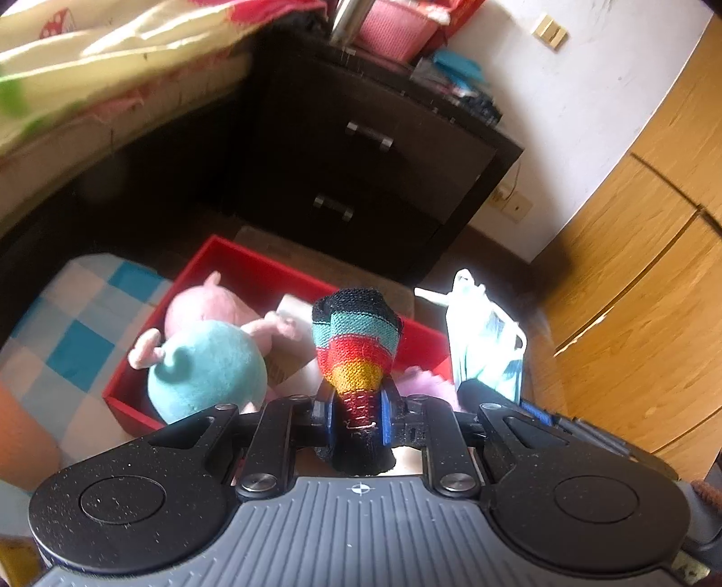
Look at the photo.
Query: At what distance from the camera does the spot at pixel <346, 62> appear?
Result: ~49.7 cm
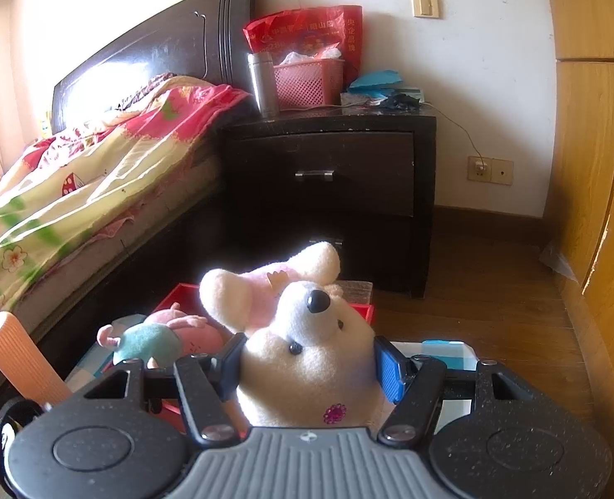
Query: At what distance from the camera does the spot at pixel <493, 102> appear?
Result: ~78.7 cm
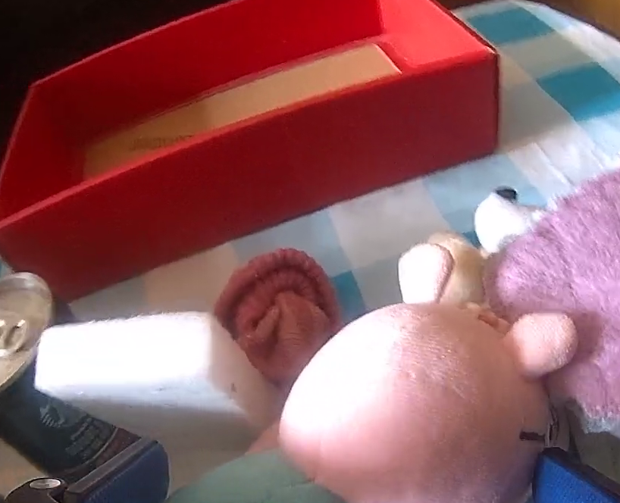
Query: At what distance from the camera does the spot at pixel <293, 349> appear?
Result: ~20.4 cm
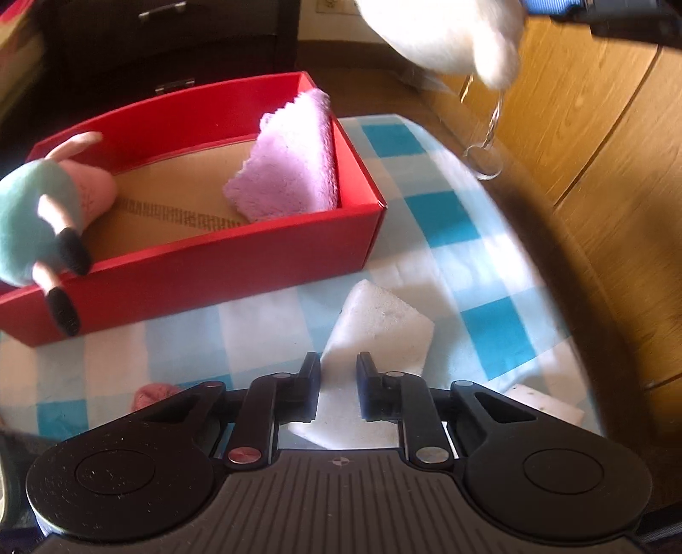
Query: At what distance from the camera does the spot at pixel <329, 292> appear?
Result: ~20.9 cm
